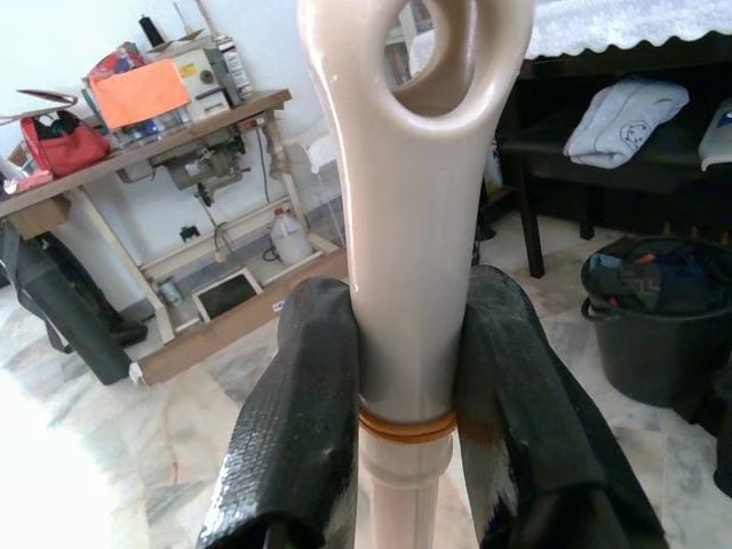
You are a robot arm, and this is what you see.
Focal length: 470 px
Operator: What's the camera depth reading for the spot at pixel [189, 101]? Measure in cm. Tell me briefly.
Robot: Depth: 153 cm.
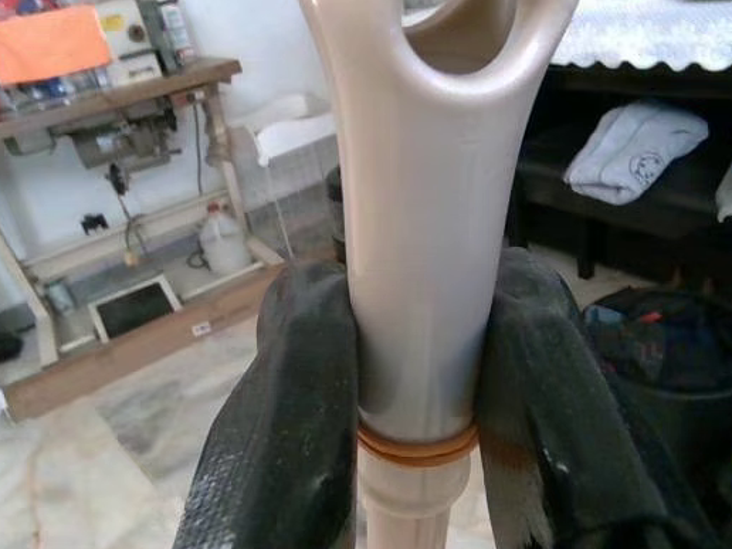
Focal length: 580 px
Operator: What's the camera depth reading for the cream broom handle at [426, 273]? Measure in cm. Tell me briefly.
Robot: Depth: 7 cm.
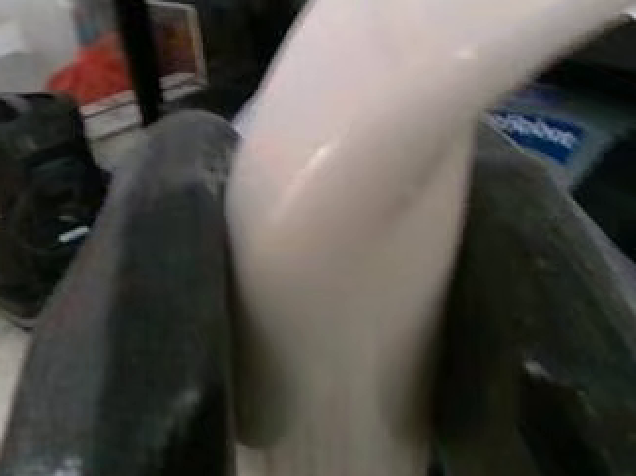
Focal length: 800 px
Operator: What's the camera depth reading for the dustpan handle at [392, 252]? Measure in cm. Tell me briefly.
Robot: Depth: 6 cm.
